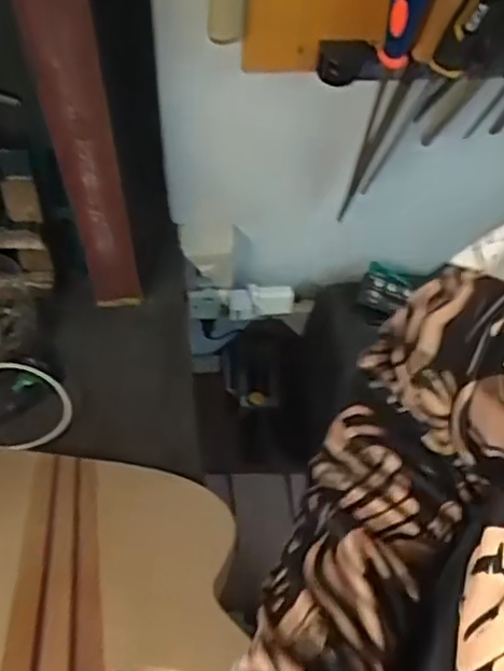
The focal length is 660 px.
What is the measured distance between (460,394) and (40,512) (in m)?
0.376

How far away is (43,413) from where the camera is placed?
734 mm

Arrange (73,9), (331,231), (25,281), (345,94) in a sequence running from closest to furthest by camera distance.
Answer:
(73,9)
(345,94)
(25,281)
(331,231)

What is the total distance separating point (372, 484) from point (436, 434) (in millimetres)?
43

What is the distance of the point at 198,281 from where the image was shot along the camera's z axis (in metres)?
0.906

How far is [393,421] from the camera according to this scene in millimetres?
363

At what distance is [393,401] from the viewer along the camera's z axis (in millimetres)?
367

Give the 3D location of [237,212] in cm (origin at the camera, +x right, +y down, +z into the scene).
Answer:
(-1.9, -15.1, 82.2)

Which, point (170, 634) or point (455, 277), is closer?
point (455, 277)

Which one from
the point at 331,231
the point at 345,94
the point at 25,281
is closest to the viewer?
the point at 345,94

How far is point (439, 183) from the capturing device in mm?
767

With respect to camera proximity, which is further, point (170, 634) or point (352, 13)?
point (170, 634)

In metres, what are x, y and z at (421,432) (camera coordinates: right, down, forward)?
(0.093, 0.053, 0.359)

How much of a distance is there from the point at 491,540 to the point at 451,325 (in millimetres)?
127

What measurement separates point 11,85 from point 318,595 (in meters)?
0.543

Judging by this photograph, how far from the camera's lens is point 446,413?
0.339m

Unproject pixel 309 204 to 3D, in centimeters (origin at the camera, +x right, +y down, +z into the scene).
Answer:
(6.9, -15.7, 80.1)

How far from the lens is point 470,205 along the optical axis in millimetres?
817

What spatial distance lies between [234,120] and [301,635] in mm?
520

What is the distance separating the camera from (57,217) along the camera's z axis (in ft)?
2.462

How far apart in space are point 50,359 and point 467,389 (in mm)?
561

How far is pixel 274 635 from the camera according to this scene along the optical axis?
1.001 ft

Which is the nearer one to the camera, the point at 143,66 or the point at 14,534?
the point at 14,534
